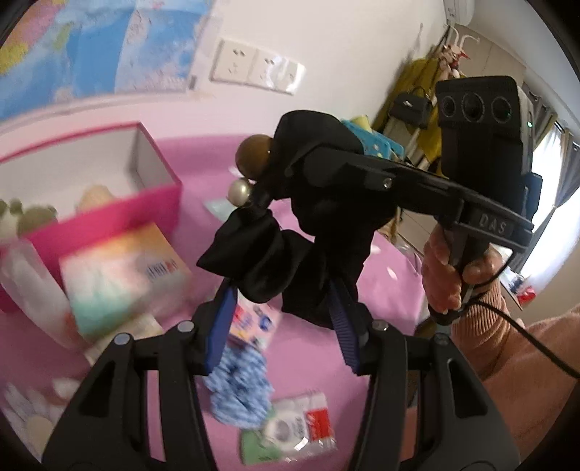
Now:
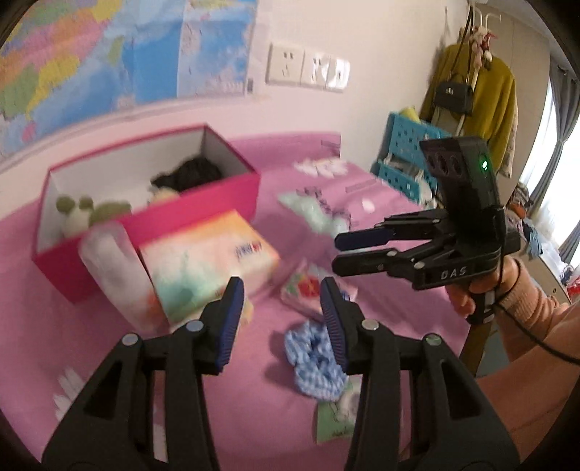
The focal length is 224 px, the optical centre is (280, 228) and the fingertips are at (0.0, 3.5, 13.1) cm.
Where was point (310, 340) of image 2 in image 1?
[228, 367]
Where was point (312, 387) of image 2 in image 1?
[229, 417]
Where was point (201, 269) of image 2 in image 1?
[113, 289]
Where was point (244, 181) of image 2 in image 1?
[164, 191]
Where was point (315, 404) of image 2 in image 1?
[238, 432]
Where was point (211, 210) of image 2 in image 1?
[128, 223]
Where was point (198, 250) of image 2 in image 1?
[112, 268]
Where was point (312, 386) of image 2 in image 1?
[229, 415]
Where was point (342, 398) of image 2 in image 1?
[266, 426]
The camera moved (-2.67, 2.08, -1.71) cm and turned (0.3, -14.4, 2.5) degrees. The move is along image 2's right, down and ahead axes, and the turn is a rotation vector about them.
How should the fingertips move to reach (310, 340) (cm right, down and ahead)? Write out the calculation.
Match in image 1: (228, 367)
Lens distortion: too large to triangulate
Depth ≈ 19.2 cm
Right of the camera ≈ 2.8 cm
Down from the camera ≈ 10.7 cm
Offset = (right, down, depth) - fingertips = (2.8, 10.7, 19.2) - (0.0, 3.5, 13.1) = (2.8, 7.2, 6.1) cm
Would closing now pinch that exact spot? no
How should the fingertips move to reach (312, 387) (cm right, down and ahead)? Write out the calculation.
Match in image 1: (229, 417)
Lens distortion: too large to triangulate
Depth ≈ 14.6 cm
Right of the camera ≈ 2.6 cm
Down from the camera ≈ 12.9 cm
Offset = (right, down, depth) - fingertips = (2.6, 12.9, 14.6) - (0.0, 3.5, 13.1) = (2.6, 9.4, 1.5) cm
Would closing now pinch that exact spot? no
